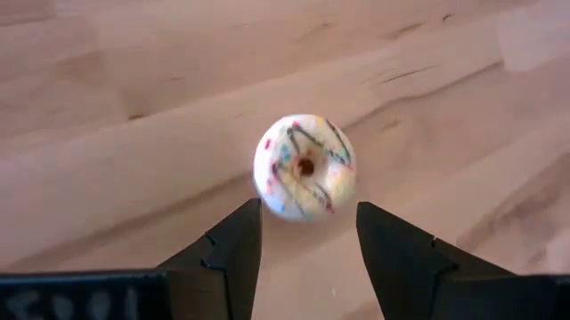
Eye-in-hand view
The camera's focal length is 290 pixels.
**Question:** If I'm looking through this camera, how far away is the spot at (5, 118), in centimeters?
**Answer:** 11.7

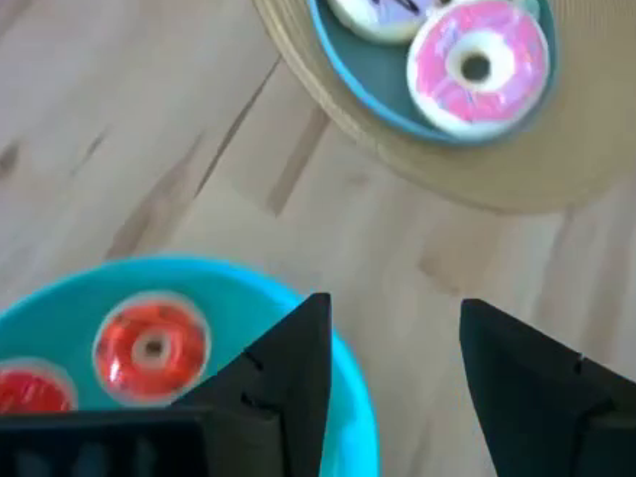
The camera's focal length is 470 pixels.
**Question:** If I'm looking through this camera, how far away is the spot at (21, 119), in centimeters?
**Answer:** 25.4

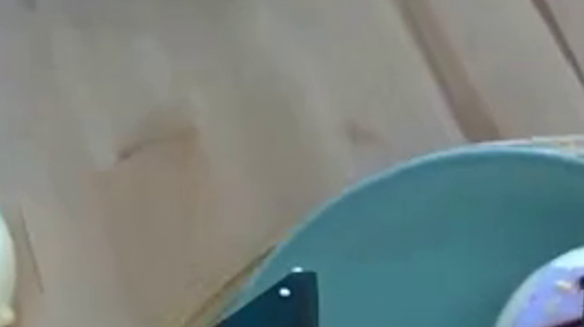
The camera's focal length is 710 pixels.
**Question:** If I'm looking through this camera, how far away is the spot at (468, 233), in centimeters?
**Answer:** 22.5

